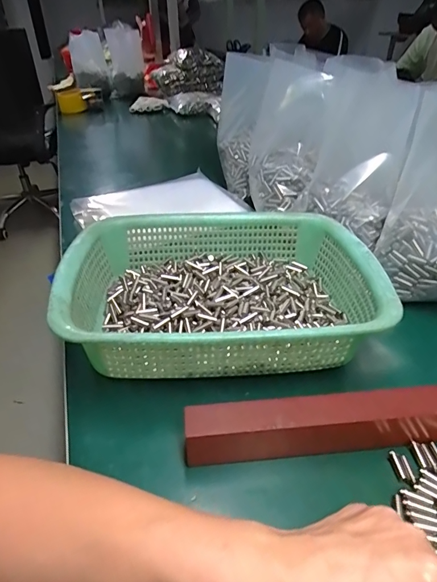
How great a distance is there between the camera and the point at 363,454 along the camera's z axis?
0.963 feet

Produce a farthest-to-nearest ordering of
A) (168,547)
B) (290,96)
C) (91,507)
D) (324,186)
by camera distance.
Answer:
(290,96) > (324,186) > (91,507) > (168,547)

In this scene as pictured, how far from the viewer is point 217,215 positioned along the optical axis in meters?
0.462

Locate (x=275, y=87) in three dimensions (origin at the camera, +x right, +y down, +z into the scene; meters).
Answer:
(0.083, -0.294, 0.560)

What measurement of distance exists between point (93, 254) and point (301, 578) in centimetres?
33.8

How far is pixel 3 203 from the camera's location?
2.218 m

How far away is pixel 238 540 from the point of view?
0.656ft

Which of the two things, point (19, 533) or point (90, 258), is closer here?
point (19, 533)

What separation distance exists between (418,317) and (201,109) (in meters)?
0.985

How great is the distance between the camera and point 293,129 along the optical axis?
23.01 inches

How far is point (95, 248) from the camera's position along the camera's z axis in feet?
1.382

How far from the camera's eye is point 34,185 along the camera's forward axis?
2.148 meters

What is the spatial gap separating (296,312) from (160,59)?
1601 millimetres

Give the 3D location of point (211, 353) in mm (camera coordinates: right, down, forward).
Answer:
(-6, 52, 318)

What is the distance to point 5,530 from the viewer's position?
0.680ft

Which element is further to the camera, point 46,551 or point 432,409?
point 432,409

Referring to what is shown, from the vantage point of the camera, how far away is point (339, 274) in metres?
0.428

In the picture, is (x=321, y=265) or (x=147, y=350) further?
(x=321, y=265)

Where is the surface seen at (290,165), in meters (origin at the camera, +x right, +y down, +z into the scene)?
(0.110, -0.192, 0.591)

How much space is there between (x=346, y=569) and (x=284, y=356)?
163 mm

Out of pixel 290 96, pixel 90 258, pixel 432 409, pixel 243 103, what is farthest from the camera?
pixel 243 103

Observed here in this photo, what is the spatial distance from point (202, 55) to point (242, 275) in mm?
1138

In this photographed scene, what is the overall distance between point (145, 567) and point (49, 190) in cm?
231.4
